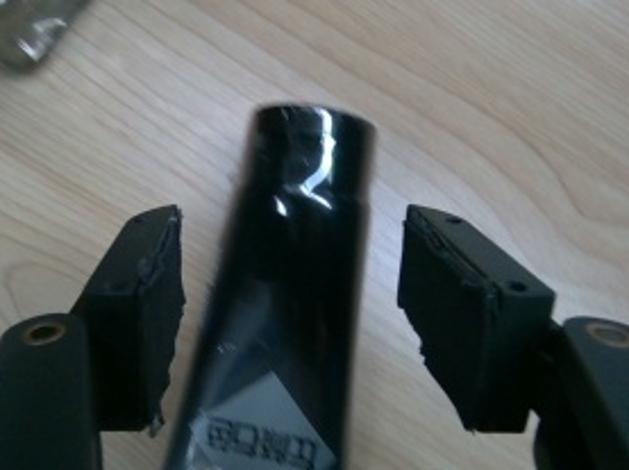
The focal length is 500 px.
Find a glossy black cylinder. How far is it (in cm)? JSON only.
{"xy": [262, 427], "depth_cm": 11.5}
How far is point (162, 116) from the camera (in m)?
0.169
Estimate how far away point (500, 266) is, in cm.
7.5
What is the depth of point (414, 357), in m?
0.156
